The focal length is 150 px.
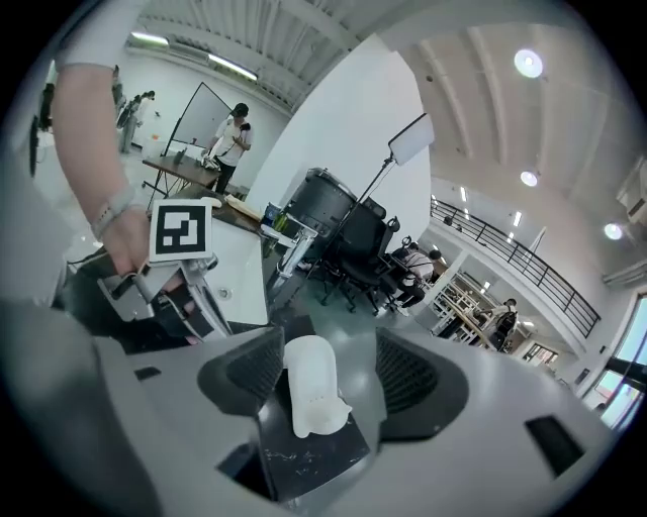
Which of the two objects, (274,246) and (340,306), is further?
(340,306)

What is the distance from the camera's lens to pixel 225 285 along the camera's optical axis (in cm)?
48.1

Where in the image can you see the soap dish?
(309, 389)

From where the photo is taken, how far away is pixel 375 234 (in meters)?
1.817

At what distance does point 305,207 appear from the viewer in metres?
1.489

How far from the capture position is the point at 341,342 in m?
1.189

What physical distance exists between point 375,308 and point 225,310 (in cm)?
183.7

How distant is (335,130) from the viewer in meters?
1.163

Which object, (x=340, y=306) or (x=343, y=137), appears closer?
(x=343, y=137)

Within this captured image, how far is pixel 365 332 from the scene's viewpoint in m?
1.484

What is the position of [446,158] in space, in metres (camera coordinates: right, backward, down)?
(4.732, -4.406, -3.756)

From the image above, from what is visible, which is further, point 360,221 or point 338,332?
point 360,221

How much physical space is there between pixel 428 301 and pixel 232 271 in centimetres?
579.6

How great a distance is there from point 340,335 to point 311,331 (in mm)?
1057

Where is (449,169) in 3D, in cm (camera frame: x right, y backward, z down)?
(490.0, -454.1, -335.7)

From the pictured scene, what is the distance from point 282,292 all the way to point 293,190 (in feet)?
4.365

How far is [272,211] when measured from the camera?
2.546 feet

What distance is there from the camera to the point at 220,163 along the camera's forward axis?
5.777 feet
